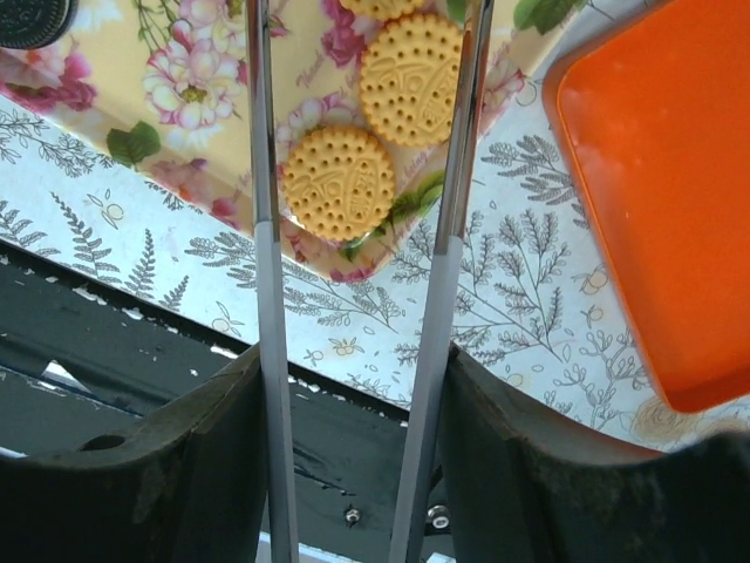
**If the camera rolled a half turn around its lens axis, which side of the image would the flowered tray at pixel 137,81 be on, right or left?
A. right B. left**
A. right

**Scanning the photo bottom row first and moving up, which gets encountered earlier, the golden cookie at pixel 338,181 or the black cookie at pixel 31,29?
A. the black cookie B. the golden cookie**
B. the golden cookie

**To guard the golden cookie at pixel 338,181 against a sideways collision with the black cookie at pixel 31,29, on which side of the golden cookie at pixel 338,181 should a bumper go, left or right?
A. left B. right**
A. left

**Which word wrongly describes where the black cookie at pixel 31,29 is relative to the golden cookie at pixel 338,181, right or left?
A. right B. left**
A. right

